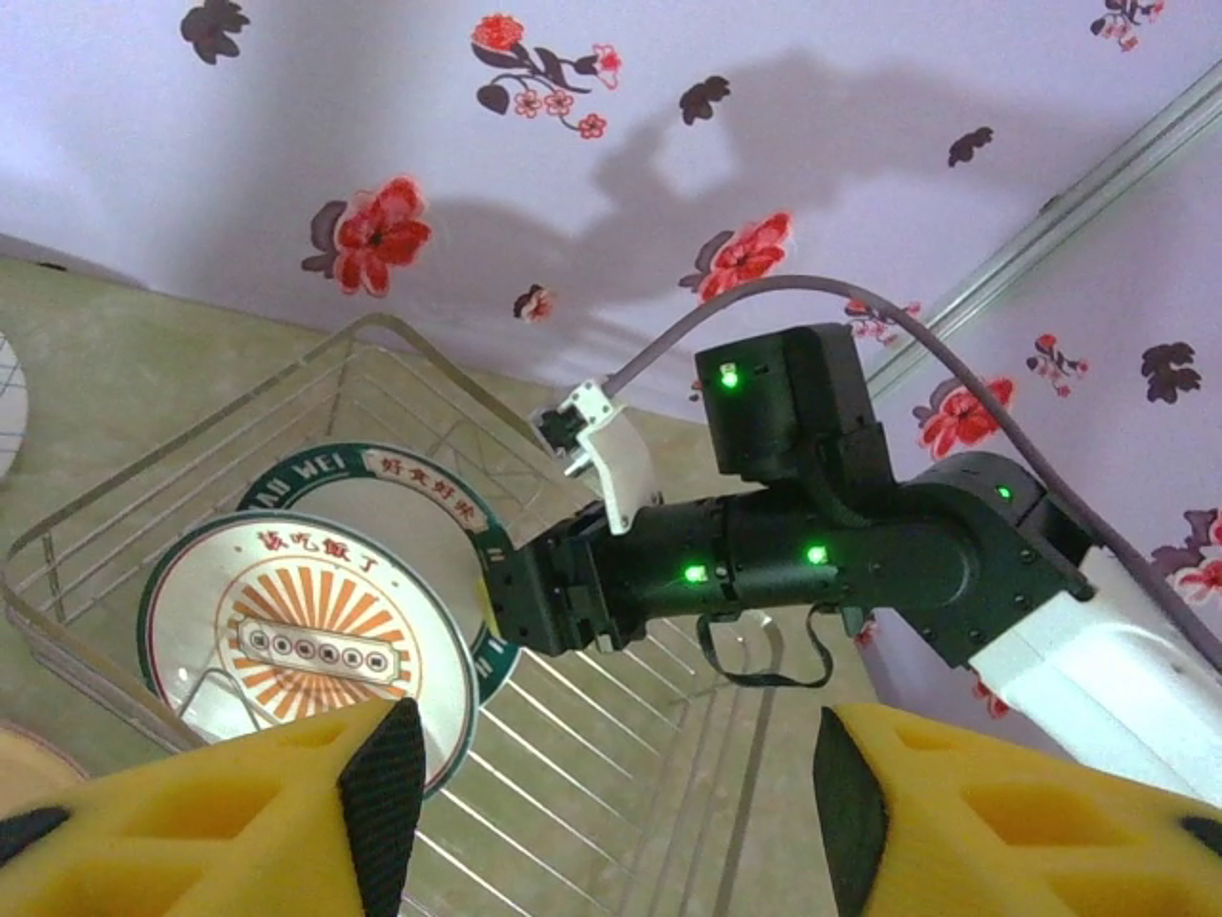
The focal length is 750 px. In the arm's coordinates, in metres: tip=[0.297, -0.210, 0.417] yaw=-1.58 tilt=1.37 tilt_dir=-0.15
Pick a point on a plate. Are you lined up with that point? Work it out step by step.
Plate: pixel (277, 616)
Spot straight below the gripper: below the image
Error right in the image ≈ -0.015 m
Error up in the image ≈ 0.170 m
Image right, in the arm's axes = (cos(yaw), sin(yaw)) = (cos(-1.58), sin(-1.58)) = (-0.009, -1.000)
Image up, in the arm's axes = (-sin(yaw), cos(yaw)) = (1.000, -0.009)
Move = error right × image right + error up × image up = -0.015 × (-0.009, -1.000) + 0.170 × (1.000, -0.009) = (0.170, 0.013) m
Goal = tip + move = (0.297, -0.210) + (0.170, 0.013) = (0.467, -0.197) m
Length of the move = √(0.170² + 0.013²) = 0.170 m
Lined up (within 0.02 m)? 0.170 ≥ 0.02, so no
